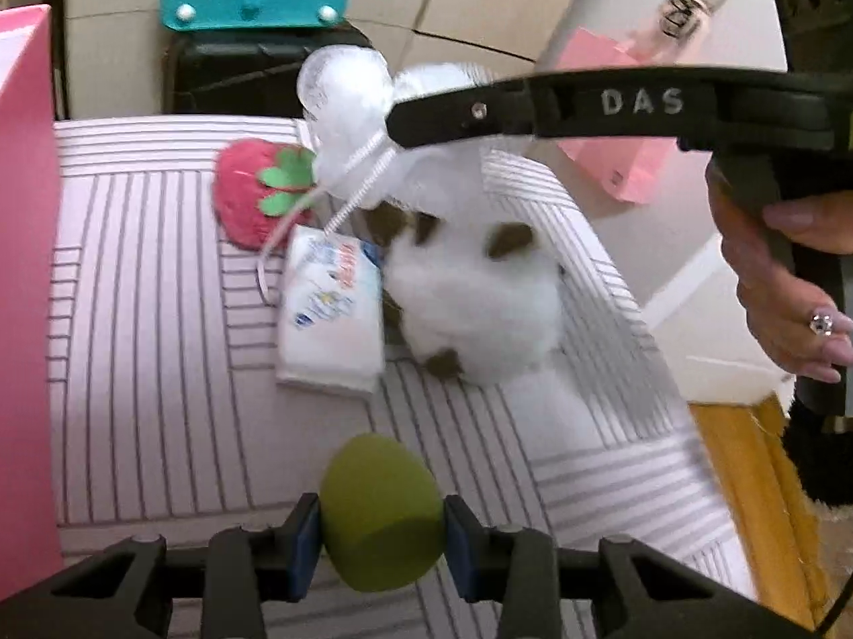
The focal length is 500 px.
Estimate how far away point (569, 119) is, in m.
0.107
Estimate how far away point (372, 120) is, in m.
0.162
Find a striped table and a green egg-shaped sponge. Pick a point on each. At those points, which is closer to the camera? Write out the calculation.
Striped table: pixel (138, 352), depth ≈ 19.4 cm
Green egg-shaped sponge: pixel (379, 513), depth ≈ 12.6 cm
Comparison: 12.6 < 19.4
Answer: green egg-shaped sponge
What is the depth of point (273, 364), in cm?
21.1
